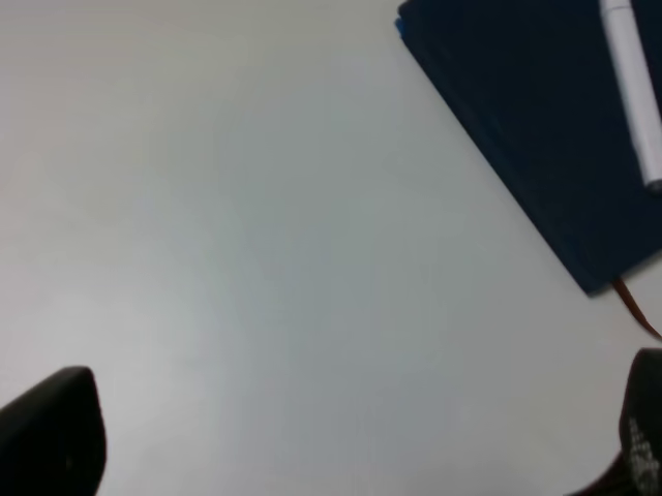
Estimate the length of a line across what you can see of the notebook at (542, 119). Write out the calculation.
Real size ≈ 9.7 cm
Endpoints: (487, 158), (613, 70)
Size in pixels = √((613 - 487)² + (158 - 70)²) = 154 px
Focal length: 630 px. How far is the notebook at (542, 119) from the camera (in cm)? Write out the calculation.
Depth = focal length × real size / size in pixels = 630 × 9.7 / 154 = 39.7 cm
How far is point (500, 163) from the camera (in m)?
0.38
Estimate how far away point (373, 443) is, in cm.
34.3
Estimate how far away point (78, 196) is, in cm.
39.5
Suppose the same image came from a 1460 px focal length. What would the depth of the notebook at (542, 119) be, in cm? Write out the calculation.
Depth = focal length × real size / size in pixels = 1460 × 9.7 / 154 = 92.0 cm
